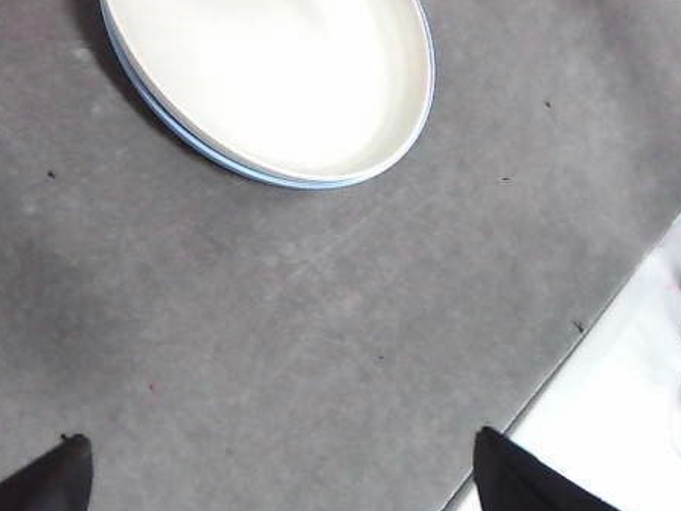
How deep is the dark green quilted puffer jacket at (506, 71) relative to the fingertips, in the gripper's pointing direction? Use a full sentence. This image doesn't seem to have a dark green quilted puffer jacket in it.
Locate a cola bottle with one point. This image doesn't seem to have a cola bottle in it.
